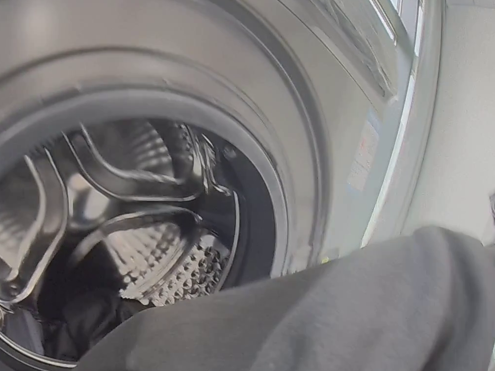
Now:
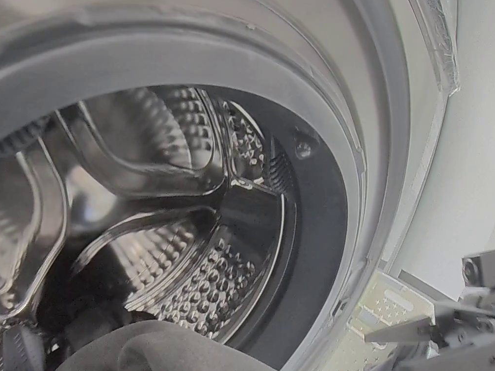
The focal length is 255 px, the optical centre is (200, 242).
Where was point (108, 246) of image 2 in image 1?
[101, 243]
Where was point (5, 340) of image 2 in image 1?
[9, 322]
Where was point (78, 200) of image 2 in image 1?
[76, 202]
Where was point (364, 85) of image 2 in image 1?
[275, 102]
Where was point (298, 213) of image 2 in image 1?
[247, 205]
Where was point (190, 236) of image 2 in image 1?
[174, 236]
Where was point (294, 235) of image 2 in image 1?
[248, 224]
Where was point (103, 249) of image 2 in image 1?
[97, 245]
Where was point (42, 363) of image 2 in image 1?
[42, 343]
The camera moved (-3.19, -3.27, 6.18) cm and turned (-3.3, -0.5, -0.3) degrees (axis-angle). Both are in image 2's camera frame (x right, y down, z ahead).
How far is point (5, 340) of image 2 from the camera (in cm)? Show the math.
Match in image 1: (9, 322)
Lens distortion: too large to triangulate
Depth by eye: about 31.7 cm
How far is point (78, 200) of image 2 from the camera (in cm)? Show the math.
Match in image 1: (76, 202)
Lens distortion: too large to triangulate
Depth by eye: about 33.0 cm
